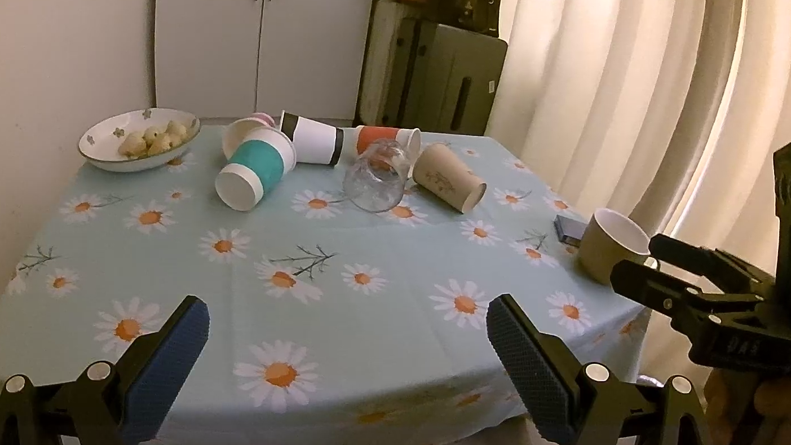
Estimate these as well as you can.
After a horizontal flip of the image, would the tan paper cup at 440,172 sit on the left side of the teal-banded cup at 262,159?
yes
If every pixel's x is replaced by image width minus x, does the teal-banded cup at 262,159 then sit to the left or right of the tan paper cup at 440,172?
right
